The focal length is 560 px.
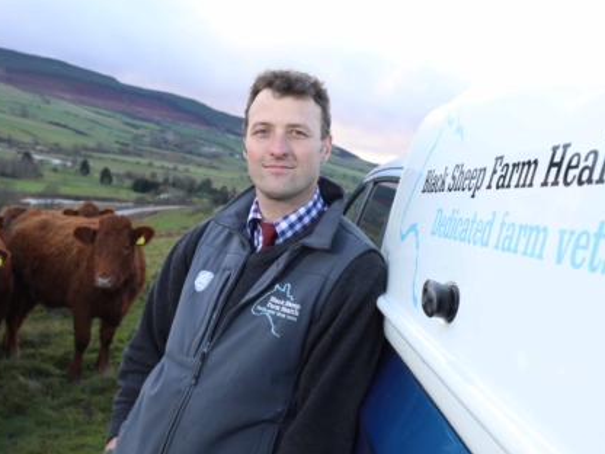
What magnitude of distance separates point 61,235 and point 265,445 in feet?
20.6

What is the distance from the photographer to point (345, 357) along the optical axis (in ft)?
5.73

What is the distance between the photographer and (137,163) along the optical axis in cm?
6418

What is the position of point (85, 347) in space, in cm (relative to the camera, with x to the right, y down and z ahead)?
(-258, 142, 654)

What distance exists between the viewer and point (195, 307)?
2.12 meters

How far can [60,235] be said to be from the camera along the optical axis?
729 centimetres

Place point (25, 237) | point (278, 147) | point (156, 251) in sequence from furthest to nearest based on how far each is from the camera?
point (156, 251) → point (25, 237) → point (278, 147)

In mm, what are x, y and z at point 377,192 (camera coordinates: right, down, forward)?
(441, -203, 3316)

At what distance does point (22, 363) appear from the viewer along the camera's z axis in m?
6.84

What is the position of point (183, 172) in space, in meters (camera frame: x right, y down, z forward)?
(-12.78, -5.88, 59.34)

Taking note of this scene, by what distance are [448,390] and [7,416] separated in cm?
553

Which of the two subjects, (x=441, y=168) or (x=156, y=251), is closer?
(x=441, y=168)

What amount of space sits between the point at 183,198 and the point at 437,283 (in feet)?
139

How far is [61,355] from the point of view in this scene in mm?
7171

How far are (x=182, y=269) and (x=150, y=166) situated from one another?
6249 centimetres

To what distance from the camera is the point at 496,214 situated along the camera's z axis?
1.30 m

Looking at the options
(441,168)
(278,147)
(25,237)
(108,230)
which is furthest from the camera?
(25,237)

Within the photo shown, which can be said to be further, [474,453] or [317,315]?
[317,315]

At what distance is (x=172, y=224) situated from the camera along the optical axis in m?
28.1

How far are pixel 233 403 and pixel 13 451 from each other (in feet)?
12.9

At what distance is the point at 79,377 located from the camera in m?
6.39

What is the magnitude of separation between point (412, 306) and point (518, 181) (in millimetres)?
512

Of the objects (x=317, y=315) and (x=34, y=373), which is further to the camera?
(x=34, y=373)
